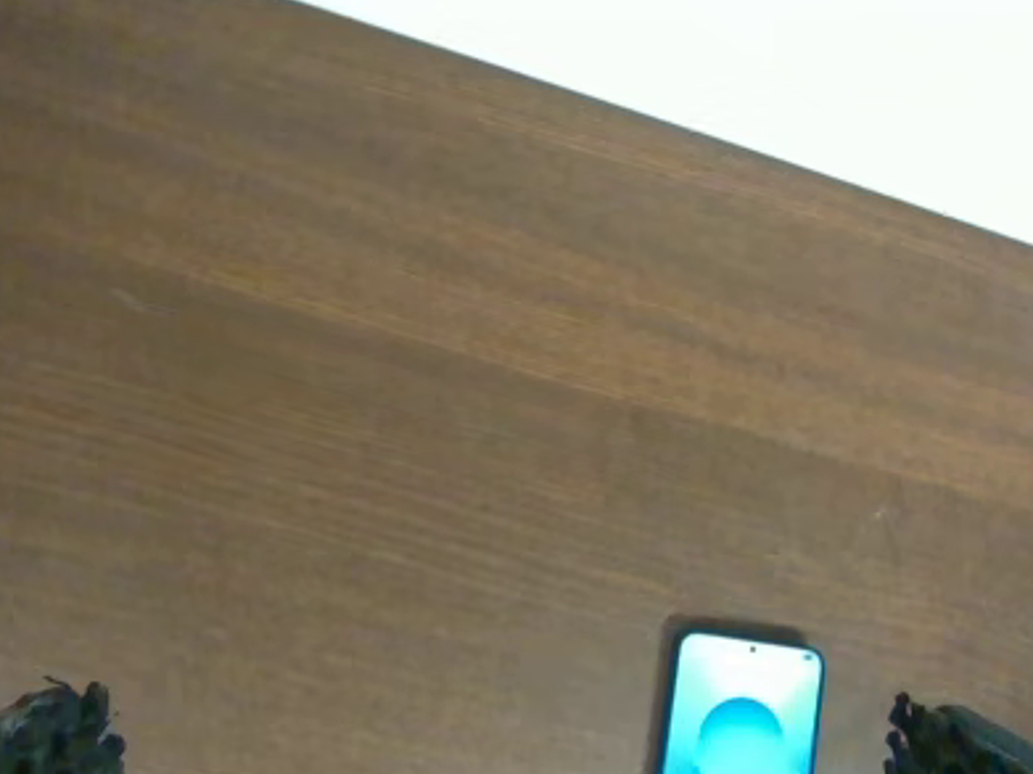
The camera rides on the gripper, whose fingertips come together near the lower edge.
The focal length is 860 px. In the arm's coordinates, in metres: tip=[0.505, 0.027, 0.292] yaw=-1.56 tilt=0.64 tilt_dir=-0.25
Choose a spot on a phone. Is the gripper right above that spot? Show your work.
Phone: pixel (746, 680)
Where the gripper would land: (389, 616)
Error right in the picture ≈ 0.170 m
Error up in the picture ≈ -0.030 m
Picture right, in the arm's axes = (cos(yaw), sin(yaw)) = (cos(-1.56), sin(-1.56)) = (0.011, -1.000)
Picture up, in the arm's axes = (-sin(yaw), cos(yaw)) = (1.000, 0.011)
Move = error right · picture right + error up · picture up = 0.170 · (0.011, -1.000) + (-0.030) · (1.000, 0.011) = (-0.028, -0.170) m
Target = tip + move = (0.505, 0.027) + (-0.028, -0.170) = (0.477, -0.143) m
Length of the move = √((-0.028)² + (-0.170)²) = 0.172 m
Lined up (within 0.02 m)? 0.172 ≥ 0.02, so no
